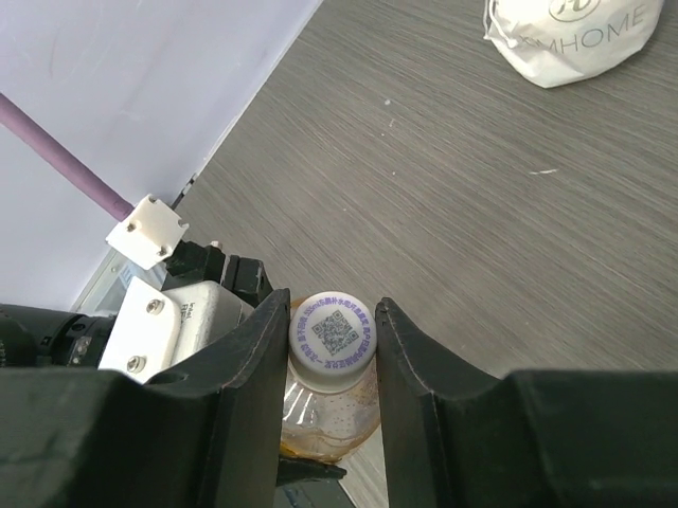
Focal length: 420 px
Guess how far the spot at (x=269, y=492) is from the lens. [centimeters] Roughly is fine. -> 11
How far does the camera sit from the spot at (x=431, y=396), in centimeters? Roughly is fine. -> 6
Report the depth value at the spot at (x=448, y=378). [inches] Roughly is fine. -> 3
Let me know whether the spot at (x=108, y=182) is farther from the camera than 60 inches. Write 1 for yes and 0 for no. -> 0
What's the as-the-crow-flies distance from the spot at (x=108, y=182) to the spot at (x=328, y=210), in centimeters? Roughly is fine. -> 39
